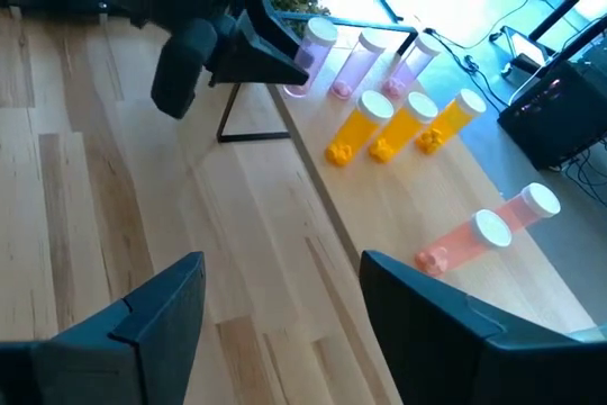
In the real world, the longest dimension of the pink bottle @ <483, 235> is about 6 cm.
